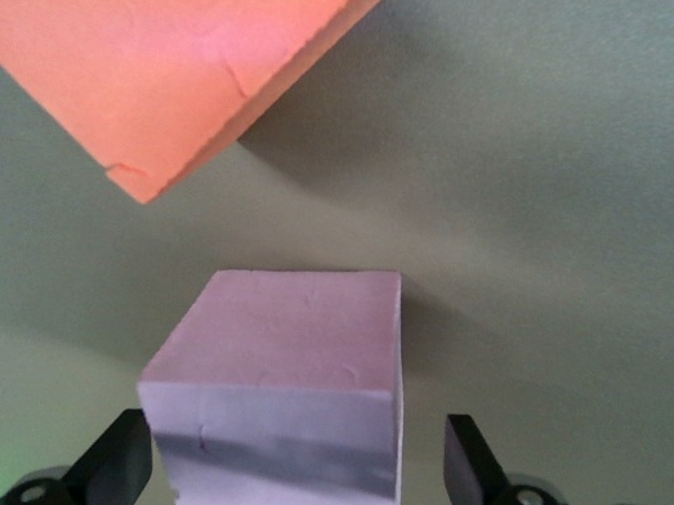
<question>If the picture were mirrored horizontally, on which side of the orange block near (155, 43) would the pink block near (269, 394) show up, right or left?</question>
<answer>left</answer>
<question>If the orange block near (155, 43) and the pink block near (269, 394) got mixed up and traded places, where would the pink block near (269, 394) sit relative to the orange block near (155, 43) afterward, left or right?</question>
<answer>left</answer>
